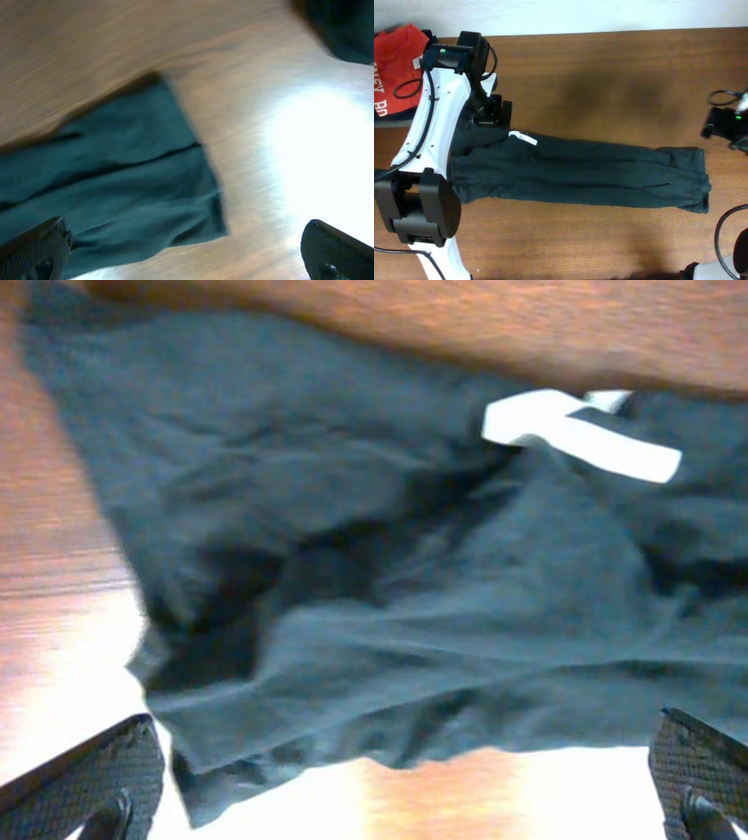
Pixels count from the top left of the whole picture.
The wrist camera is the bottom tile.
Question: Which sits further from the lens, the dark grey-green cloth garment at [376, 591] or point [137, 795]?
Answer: the dark grey-green cloth garment at [376, 591]

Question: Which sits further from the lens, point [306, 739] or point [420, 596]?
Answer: point [306, 739]

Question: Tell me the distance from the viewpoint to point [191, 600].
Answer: 21.9 centimetres

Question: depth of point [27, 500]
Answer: 23.9 centimetres

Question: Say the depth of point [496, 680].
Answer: 24.9 centimetres

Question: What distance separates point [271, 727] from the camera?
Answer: 22.0 centimetres

